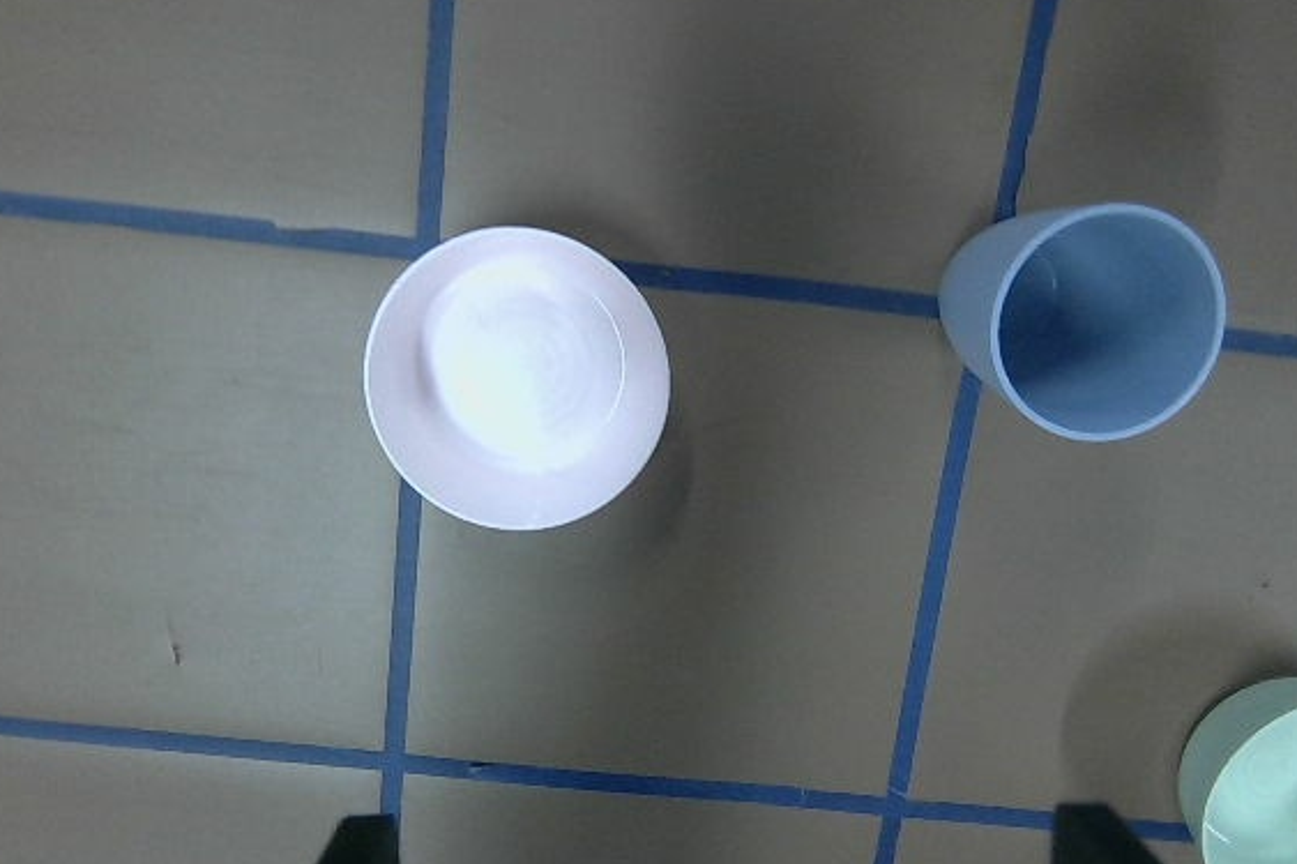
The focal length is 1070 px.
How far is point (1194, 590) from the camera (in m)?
0.489
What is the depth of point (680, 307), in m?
0.457
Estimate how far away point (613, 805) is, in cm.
51.2
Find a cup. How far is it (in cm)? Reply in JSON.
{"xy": [1086, 312], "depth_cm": 43.4}
